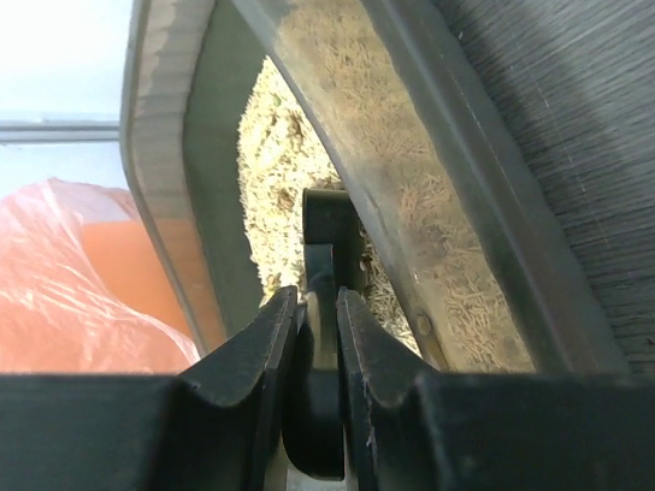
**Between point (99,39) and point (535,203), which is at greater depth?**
Point (99,39)

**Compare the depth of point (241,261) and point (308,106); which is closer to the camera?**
Point (308,106)

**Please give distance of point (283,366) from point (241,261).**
11.3 in

